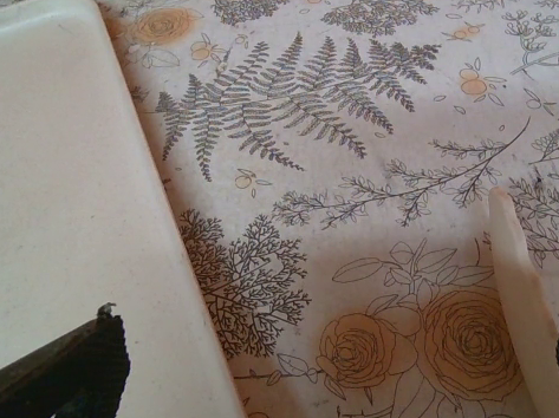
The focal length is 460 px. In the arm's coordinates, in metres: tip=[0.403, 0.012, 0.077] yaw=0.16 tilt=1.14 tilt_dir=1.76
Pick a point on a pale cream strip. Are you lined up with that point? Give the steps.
Pale cream strip: at (522, 296)
Spot straight below the gripper: (356, 412)
Error right in the picture ≈ 0.059 m
Error up in the picture ≈ 0.033 m
Picture right, in the arm's axes = (cos(yaw), sin(yaw)) = (cos(0.16), sin(0.16)) = (0.987, 0.159)
Picture up, in the arm's axes = (-sin(yaw), cos(yaw)) = (-0.159, 0.987)
Move = error right × picture right + error up × picture up = 0.059 × (0.987, 0.159) + 0.033 × (-0.159, 0.987) = (0.053, 0.042) m
Target = tip + move = (0.403, 0.012) + (0.053, 0.042) = (0.456, 0.054) m
Length of the move = √(0.053² + 0.042²) = 0.068 m
Lined up (within 0.02 m)? 0.068 ≥ 0.02, so no
